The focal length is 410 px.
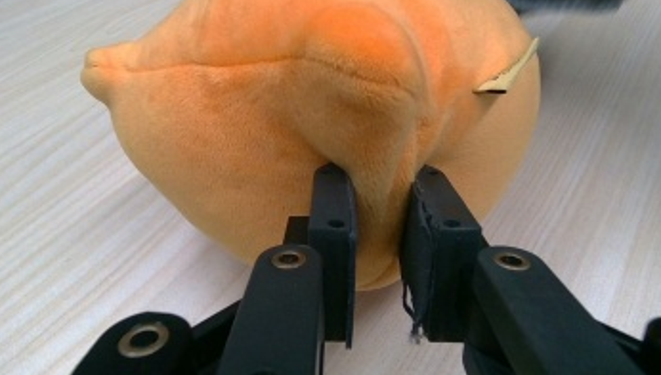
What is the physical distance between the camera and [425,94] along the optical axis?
0.294 ft

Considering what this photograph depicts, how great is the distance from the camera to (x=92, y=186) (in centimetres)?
19.9

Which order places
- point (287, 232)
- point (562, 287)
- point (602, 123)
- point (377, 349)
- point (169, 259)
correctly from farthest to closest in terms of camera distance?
point (602, 123), point (169, 259), point (377, 349), point (287, 232), point (562, 287)

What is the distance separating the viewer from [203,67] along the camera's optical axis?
10.1 centimetres

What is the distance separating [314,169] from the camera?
3.89 inches

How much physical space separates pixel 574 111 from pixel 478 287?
0.194 meters

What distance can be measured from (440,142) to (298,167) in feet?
0.115

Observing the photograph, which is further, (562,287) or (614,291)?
(614,291)

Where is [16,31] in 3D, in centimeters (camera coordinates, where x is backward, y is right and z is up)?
(-28.5, -21.8, 10.8)

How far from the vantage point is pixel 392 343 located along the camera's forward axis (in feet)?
0.493

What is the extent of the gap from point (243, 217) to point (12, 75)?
0.776ft

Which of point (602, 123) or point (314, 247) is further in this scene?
point (602, 123)

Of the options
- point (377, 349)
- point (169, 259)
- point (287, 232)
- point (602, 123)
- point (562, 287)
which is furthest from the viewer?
point (602, 123)

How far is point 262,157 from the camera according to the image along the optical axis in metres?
0.100

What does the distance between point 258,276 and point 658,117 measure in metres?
0.246

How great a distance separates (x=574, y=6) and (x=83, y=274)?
0.233m

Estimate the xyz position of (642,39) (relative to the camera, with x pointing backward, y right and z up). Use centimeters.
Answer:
(-26.1, 20.4, 9.7)

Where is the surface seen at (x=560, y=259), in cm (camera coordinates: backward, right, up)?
(-16.8, 9.4, -2.9)

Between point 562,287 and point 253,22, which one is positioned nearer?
point 562,287

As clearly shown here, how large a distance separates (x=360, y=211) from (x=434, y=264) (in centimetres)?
2.5

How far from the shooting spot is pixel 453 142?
107 millimetres

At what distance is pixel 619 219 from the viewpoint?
179mm

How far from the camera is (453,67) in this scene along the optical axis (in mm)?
96
